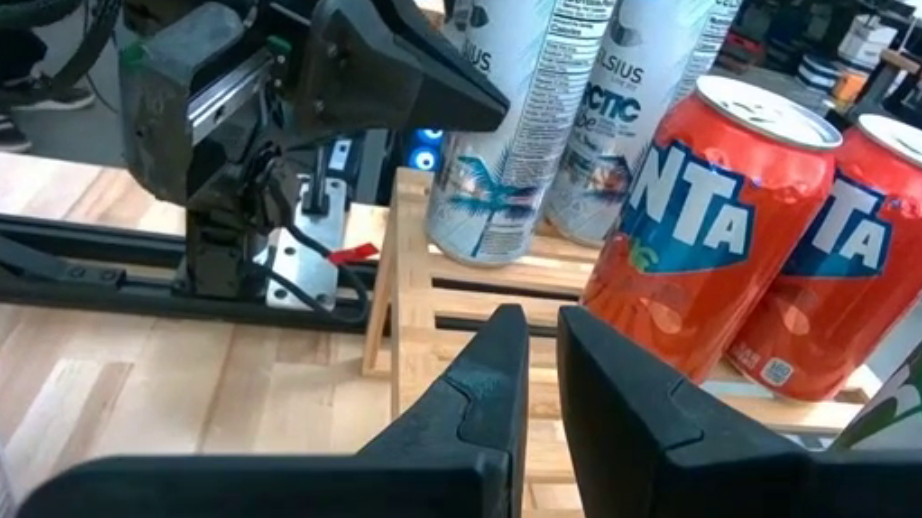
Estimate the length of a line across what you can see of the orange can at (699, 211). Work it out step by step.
Physical size ≈ 6.0 cm
Opposite edges: (637, 171), (780, 264)
Apparent size = √((780 - 637)² + (264 - 171)²) = 171 px
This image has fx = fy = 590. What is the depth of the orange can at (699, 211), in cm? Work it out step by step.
Distance from the camera = focal length × physical size / apparent size = 590 × 6.0 / 171 = 20.7 cm
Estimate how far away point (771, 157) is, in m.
0.188
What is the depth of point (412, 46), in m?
0.221
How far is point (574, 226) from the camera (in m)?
0.328
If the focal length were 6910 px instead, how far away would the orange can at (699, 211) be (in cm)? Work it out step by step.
Distance from the camera = focal length × physical size / apparent size = 6910 × 6.0 / 171 = 242.5 cm
